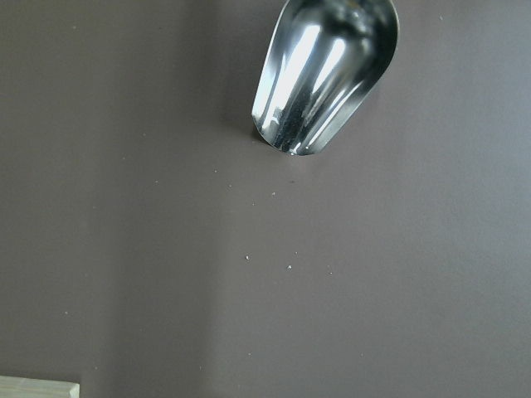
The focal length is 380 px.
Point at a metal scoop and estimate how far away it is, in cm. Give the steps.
Position in the image: (333, 47)
Edges: (267, 55), (371, 86)
Size in pixels = sqrt((371 - 267)^2 + (86 - 55)^2) = 109 px
Real size ≈ 9.4 cm
Distance from the camera = focal length * real size / size in pixels = 380 * 9.4 / 109 = 32.8 cm
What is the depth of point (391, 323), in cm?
34.8
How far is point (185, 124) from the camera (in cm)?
34.7
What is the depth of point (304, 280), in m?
0.348
